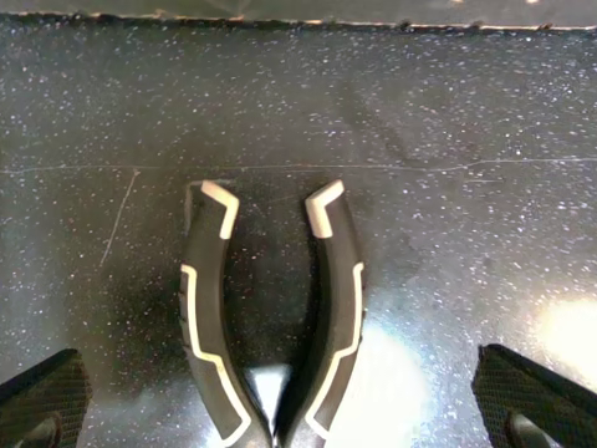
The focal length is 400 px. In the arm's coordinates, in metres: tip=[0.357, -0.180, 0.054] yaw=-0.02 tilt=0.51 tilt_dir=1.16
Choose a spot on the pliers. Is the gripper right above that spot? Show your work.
Pliers: pixel (204, 310)
Where the gripper would land: (256, 331)
Offset right in the picture: about -0.017 m
Offset up in the picture: about 0.012 m
Picture right, in the arm's axes = (cos(yaw), sin(yaw)) = (cos(-0.02), sin(-0.02)) = (1.000, -0.020)
Picture up, in the arm's axes = (-sin(yaw), cos(yaw)) = (0.020, 1.000)
Move = offset right * picture right + offset up * picture up = -0.017 * (1.000, -0.020) + 0.012 * (0.020, 1.000) = (-0.017, 0.012) m
Target = tip + move = (0.357, -0.180) + (-0.017, 0.012) = (0.340, -0.168) m
Length of the move = sqrt((-0.017)^2 + 0.012^2) = 0.021 m
Lined up (within 0.02 m)? 0.021 >= 0.02, so no
